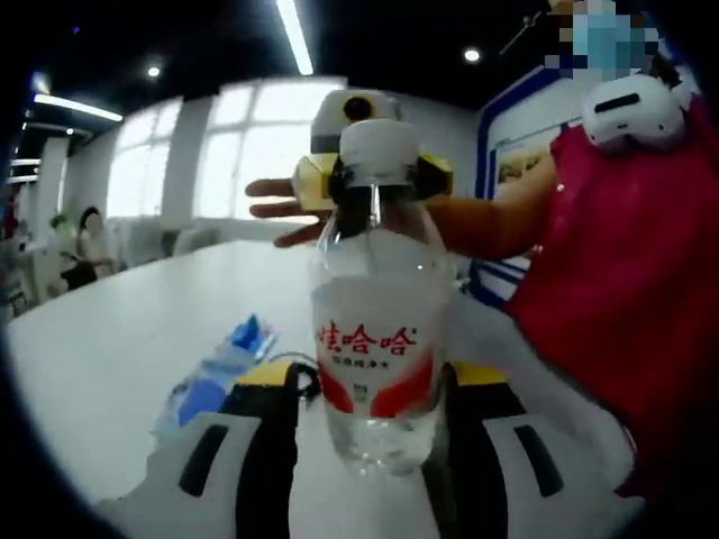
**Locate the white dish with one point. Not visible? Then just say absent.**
absent

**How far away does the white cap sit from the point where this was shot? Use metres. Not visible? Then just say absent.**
0.076 meters

